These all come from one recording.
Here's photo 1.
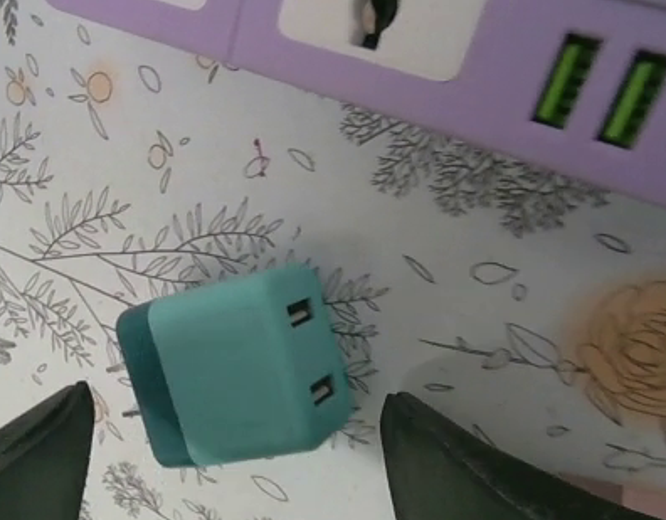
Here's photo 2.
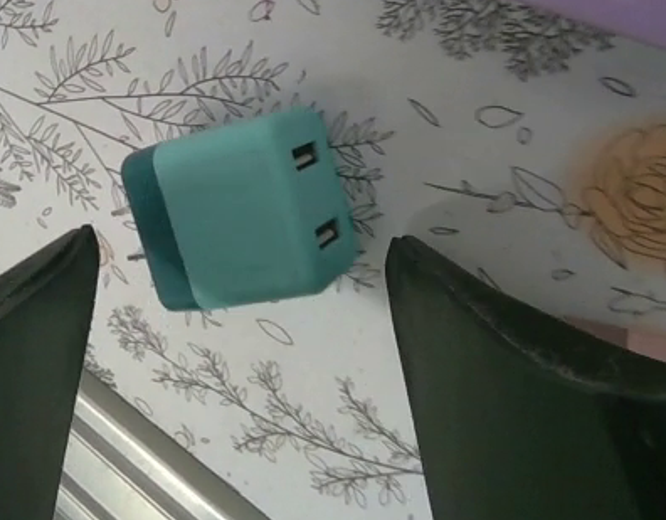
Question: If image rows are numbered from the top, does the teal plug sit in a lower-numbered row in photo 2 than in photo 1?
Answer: yes

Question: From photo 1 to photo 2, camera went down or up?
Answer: down

